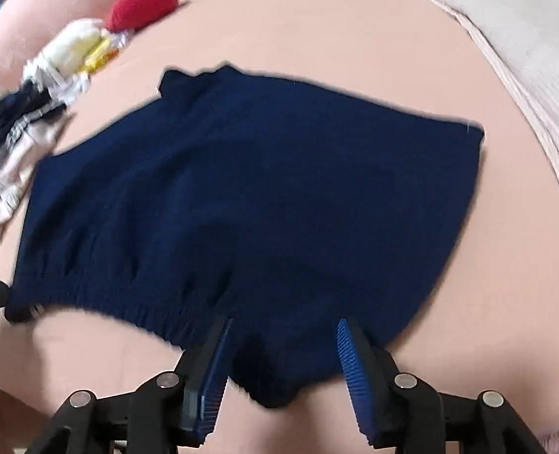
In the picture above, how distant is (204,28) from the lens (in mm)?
459

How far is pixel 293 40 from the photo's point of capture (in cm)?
35.1

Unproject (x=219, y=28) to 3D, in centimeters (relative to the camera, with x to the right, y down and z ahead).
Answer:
(-10.4, -34.9, 44.0)

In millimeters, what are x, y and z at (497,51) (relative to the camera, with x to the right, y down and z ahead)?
(241, -205, 232)

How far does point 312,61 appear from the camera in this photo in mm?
309

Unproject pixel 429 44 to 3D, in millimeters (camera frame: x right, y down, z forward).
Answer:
(175, -221, 281)

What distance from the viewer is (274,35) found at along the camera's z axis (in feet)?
1.226

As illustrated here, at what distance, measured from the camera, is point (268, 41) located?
365 millimetres

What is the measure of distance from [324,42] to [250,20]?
0.603 ft

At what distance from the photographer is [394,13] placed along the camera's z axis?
0.343 metres

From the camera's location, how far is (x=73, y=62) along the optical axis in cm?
50.1

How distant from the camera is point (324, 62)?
0.304m

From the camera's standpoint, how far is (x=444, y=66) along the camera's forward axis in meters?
0.255
